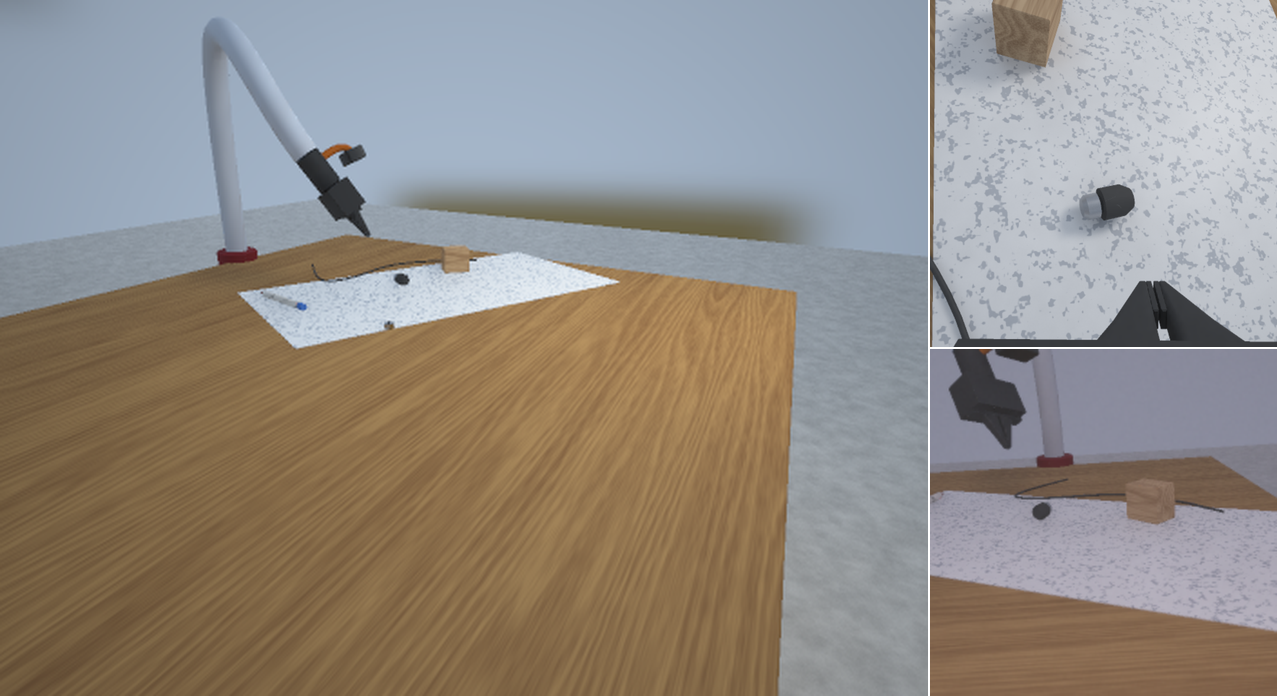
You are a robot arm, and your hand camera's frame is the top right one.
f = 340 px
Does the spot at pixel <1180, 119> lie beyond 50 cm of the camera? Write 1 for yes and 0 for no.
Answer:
0
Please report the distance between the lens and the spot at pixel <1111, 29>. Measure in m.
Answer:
0.310 m.
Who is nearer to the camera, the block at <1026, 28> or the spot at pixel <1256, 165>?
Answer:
The block at <1026, 28>.
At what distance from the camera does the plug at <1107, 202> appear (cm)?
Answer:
22.5 cm.
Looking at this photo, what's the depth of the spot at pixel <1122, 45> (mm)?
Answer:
307 mm.
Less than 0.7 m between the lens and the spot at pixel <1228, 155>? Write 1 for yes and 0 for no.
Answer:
1
